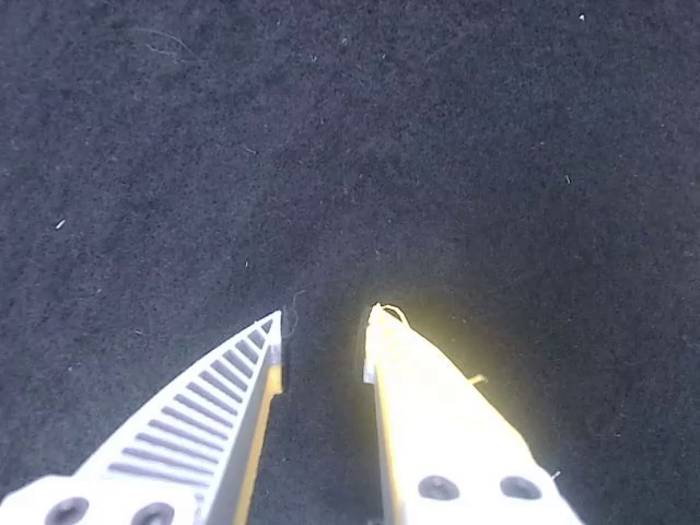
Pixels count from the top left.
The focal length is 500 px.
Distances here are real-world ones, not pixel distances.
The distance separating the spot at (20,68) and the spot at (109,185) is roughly 0.045 metres.
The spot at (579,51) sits 0.175 metres from the camera.
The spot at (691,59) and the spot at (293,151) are 0.150 metres apart.
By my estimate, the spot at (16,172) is 0.150 metres from the camera.
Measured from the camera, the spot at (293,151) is 0.159 metres away.
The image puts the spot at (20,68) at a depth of 0.152 metres.
